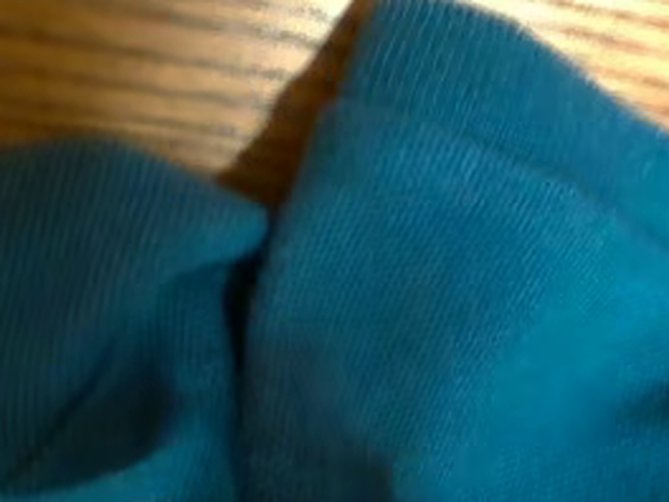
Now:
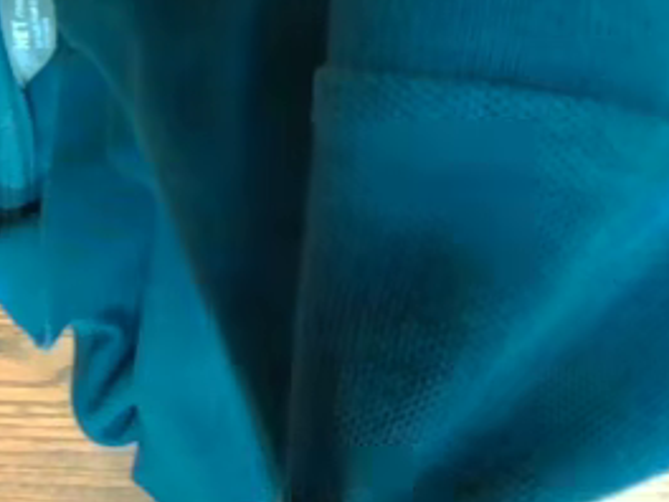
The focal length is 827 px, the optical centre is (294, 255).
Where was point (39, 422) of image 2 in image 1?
out of view
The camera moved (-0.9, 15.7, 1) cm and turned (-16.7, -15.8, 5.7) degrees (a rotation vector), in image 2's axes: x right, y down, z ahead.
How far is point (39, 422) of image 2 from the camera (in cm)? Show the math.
In image 1: out of view, so can't triangulate
Estimated depth: about 31.6 cm
